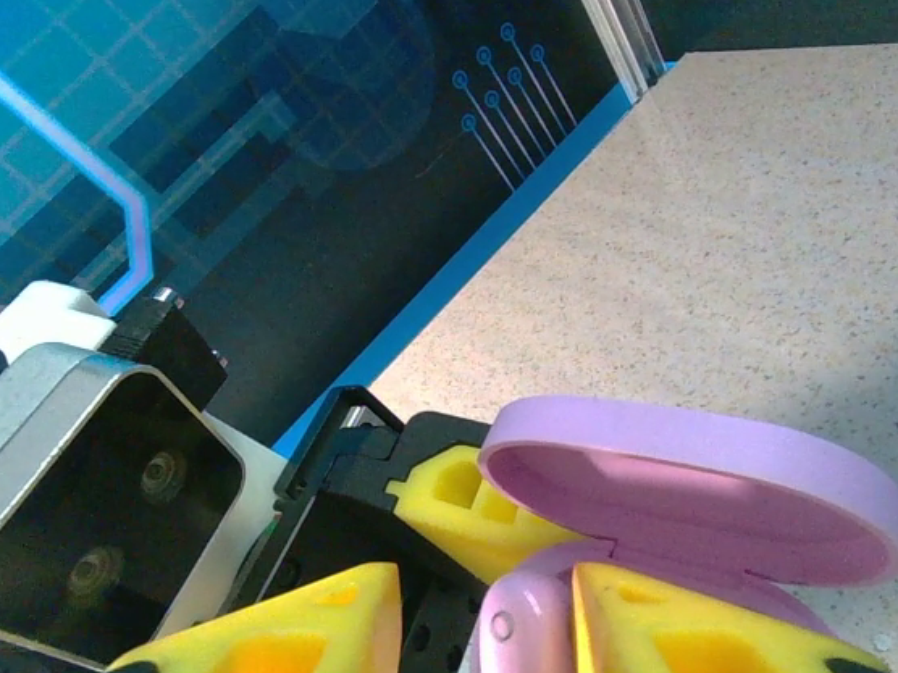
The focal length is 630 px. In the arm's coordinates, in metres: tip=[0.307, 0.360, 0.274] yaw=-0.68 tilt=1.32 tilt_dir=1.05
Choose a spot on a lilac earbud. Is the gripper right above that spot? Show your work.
Lilac earbud: pixel (527, 654)
Where the gripper would land: (525, 626)
Offset right in the image: about 0.000 m
Offset up in the image: about -0.004 m
Image right, in the arm's axes = (cos(yaw), sin(yaw)) = (cos(-0.68), sin(-0.68)) = (0.778, -0.629)
Image up, in the arm's axes = (-sin(yaw), cos(yaw)) = (0.629, 0.778)
Move = offset right * image right + offset up * image up = 0.000 * (0.778, -0.629) + (-0.004) * (0.629, 0.778) = (-0.003, -0.003) m
Goal = tip + move = (0.307, 0.360) + (-0.003, -0.003) = (0.304, 0.357) m
Length of the move = sqrt((-0.003)^2 + (-0.003)^2) = 0.004 m
Lined up (within 0.02 m)? 0.004 < 0.02, so yes
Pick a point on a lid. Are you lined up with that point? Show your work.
Lid: pixel (680, 484)
Where the gripper would land: (525, 626)
Offset right in the image: about 0.030 m
Offset up in the image: about 0.014 m
Image right, in the arm's axes = (cos(yaw), sin(yaw)) = (cos(-0.68), sin(-0.68)) = (0.778, -0.629)
Image up, in the arm's axes = (-sin(yaw), cos(yaw)) = (0.629, 0.778)
Move = offset right * image right + offset up * image up = 0.030 * (0.778, -0.629) + 0.014 * (0.629, 0.778) = (0.032, -0.008) m
Goal = tip + move = (0.307, 0.360) + (0.032, -0.008) = (0.339, 0.352) m
Length of the move = sqrt(0.032^2 + (-0.008)^2) = 0.033 m
Lined up (within 0.02 m)? 0.033 >= 0.02, so no
